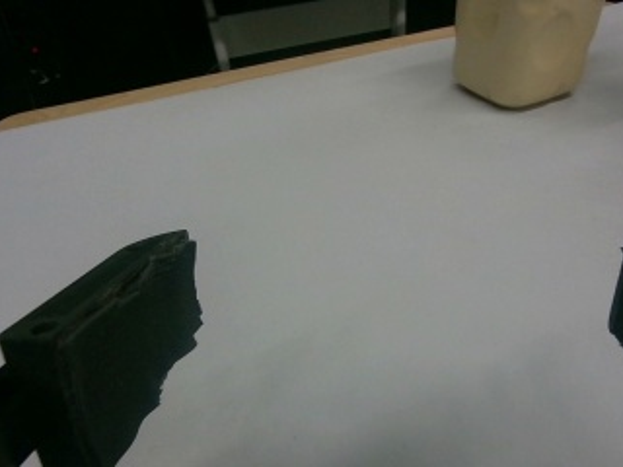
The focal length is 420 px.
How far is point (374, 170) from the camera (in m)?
0.270
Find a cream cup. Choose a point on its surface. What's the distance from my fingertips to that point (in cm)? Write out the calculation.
Where the fingertips would meet: pixel (399, 261), depth ~ 11.4 cm
Cream cup: pixel (526, 49), depth ~ 29.0 cm
Ahead = object depth - fingertip depth = 29.0 - 11.4 = 17.6 cm
Right of the fingertips ~ 10.3 cm
Down from the fingertips ~ -13.5 cm
Distance = sqrt(ahead**2 + right**2 + down**2) = sqrt(17.6**2 + 10.3**2 + (-13.5)**2) = 24.5 cm
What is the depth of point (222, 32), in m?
1.537
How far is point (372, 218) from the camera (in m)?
0.234
